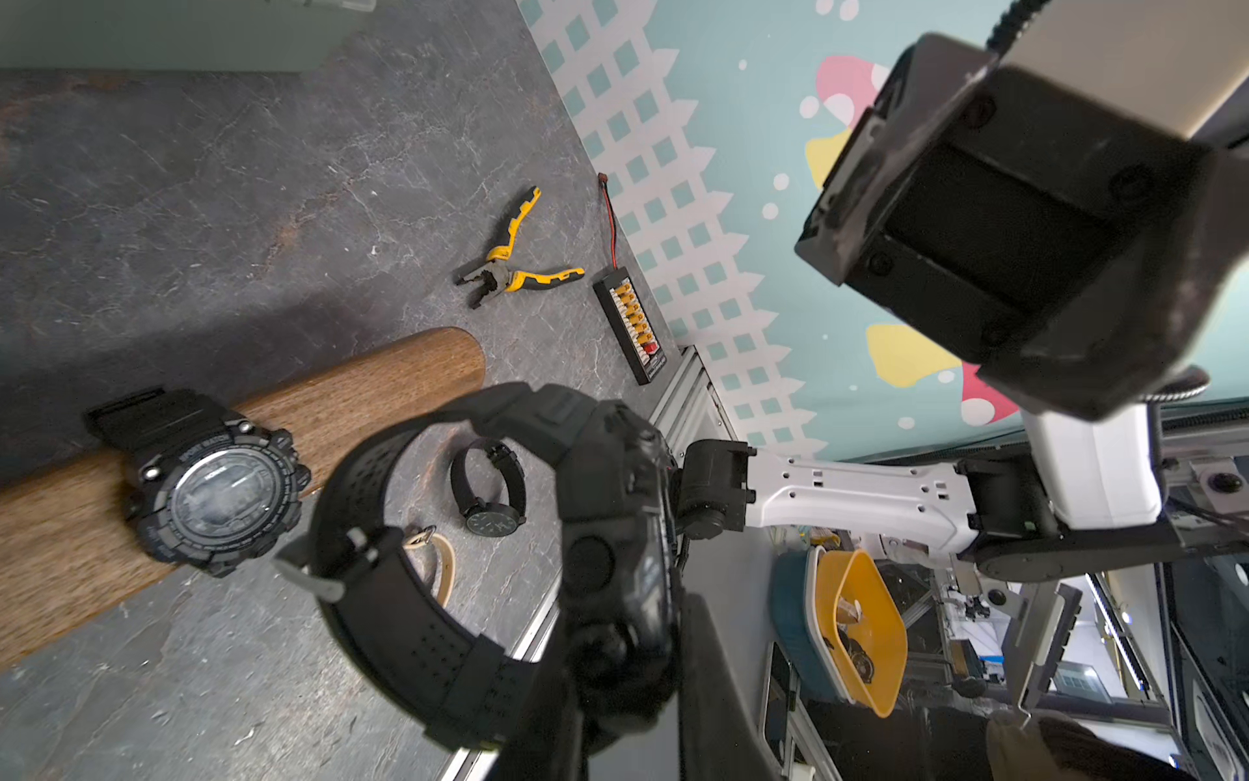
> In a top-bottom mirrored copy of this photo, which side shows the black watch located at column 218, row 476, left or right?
Left.
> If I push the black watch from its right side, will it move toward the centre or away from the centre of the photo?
Away from the centre.
